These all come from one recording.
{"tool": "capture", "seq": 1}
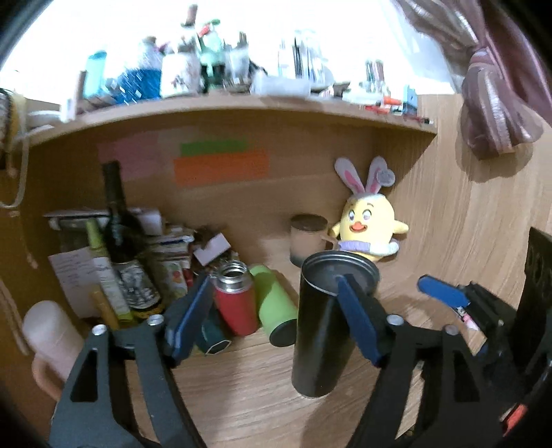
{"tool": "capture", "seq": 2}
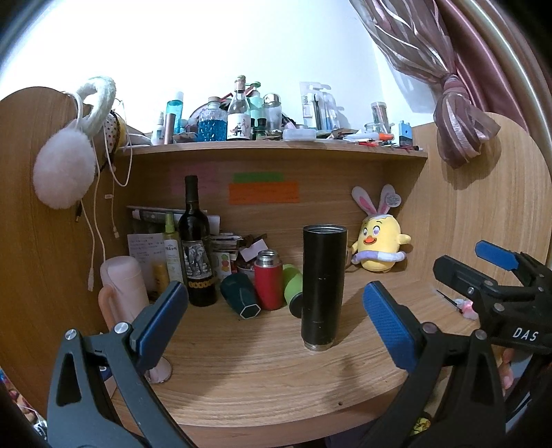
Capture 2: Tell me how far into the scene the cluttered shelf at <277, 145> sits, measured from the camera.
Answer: Its depth is about 15.4 in.
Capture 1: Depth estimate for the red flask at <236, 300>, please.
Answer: It's 11.2 in away.
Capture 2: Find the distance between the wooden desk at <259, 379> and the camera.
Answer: I'd estimate 9.7 in.
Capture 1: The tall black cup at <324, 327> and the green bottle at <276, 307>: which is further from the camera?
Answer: That's the green bottle.
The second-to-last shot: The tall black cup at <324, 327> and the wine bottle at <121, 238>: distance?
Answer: I'd say 10.7 in.
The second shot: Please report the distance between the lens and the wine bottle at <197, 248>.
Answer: 16.6 in.
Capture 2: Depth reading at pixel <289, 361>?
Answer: About 11.2 in from the camera.
